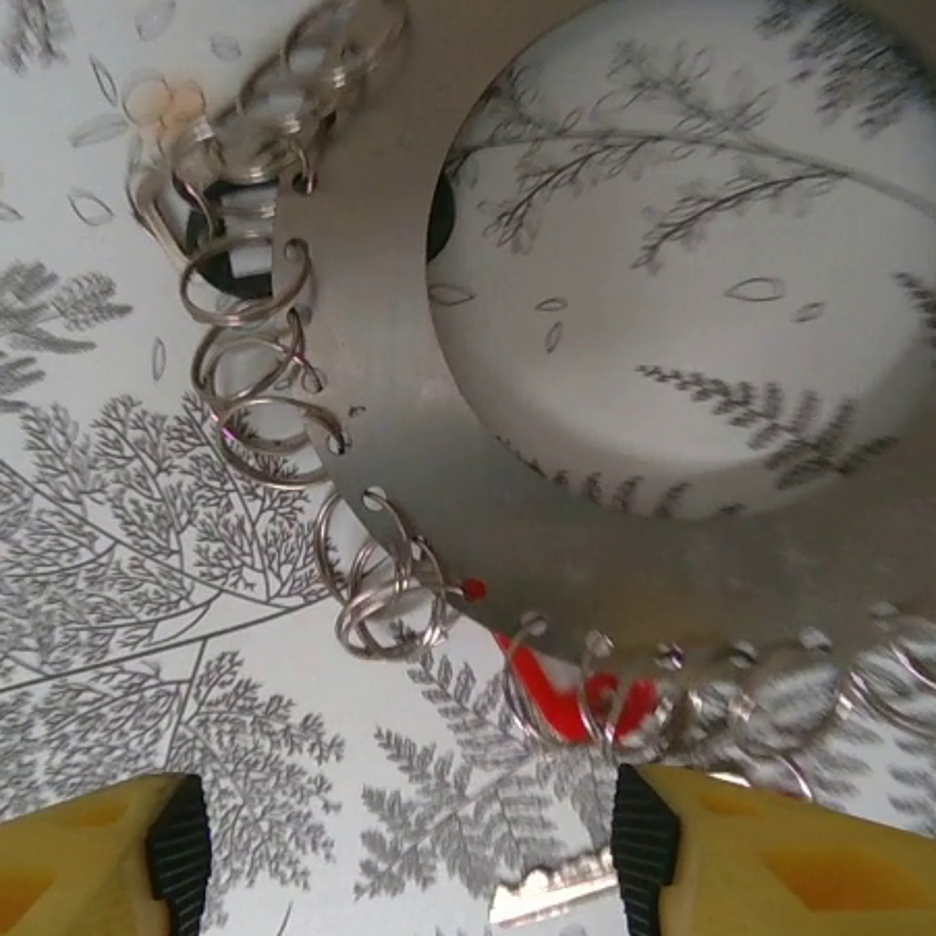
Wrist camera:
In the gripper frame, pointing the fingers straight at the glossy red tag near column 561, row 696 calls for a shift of 0.028 meters right and 0.021 meters down.
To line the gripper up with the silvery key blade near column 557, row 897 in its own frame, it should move 0.028 meters right and 0.059 meters down.
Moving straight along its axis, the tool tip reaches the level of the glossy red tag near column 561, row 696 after 0.046 meters.
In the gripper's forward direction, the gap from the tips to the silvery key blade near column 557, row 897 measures 0.034 meters.
